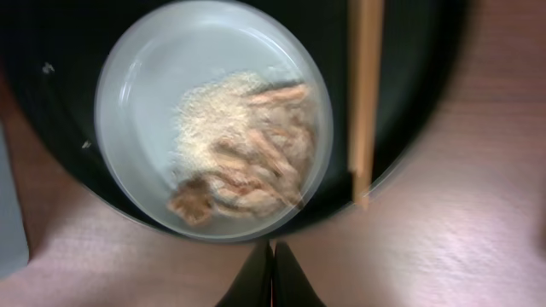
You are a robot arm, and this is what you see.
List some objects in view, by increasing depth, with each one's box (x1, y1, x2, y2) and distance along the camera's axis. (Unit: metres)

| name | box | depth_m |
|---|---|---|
| wooden chopstick | [349, 0, 383, 206] | 0.200 |
| shredded meat | [168, 84, 315, 225] | 0.231 |
| black round tray | [2, 0, 467, 236] | 0.246 |

